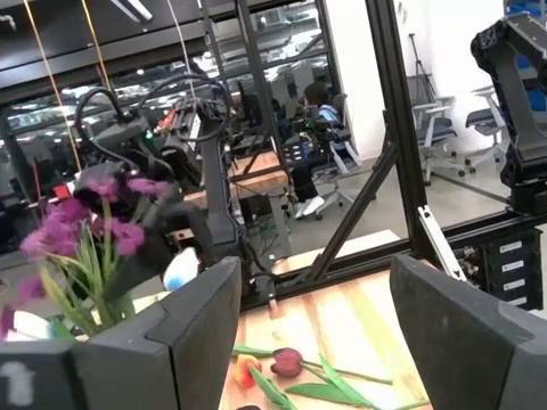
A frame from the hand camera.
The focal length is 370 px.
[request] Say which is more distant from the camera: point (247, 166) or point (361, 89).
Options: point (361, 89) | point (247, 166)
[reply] point (361, 89)
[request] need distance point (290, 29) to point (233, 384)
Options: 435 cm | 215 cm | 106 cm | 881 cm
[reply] 435 cm
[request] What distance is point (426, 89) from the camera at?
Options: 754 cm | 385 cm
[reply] 385 cm
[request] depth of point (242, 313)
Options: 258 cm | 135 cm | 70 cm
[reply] 70 cm
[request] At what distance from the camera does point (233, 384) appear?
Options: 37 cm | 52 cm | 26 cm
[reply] 52 cm
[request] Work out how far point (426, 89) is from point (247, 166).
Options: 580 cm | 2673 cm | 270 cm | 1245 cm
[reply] 270 cm
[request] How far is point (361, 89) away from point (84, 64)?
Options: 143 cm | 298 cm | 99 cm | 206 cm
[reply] 298 cm
